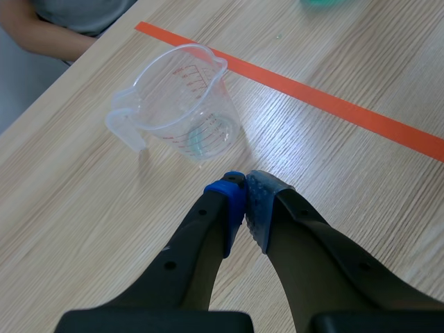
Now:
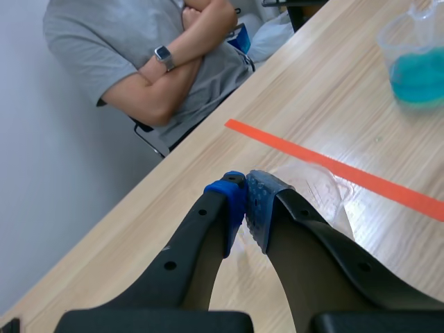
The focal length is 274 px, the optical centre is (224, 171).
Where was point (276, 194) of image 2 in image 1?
on the gripper
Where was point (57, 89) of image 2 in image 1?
out of view
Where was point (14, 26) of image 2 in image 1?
out of view
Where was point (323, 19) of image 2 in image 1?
out of view
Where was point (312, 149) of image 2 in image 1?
[218, 49]
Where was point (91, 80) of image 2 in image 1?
out of view
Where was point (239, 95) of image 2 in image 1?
out of view
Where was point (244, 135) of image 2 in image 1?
[154, 38]
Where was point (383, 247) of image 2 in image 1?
[266, 132]
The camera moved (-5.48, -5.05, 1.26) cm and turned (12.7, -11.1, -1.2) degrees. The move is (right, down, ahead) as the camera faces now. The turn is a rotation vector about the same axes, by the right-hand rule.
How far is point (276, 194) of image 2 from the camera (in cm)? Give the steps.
In image 1: it moves with the camera, so can't triangulate
Depth by eye ≈ 10.0 cm
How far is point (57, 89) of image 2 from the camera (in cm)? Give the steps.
In image 1: out of view, so can't triangulate
Depth by eye ≈ 78.5 cm
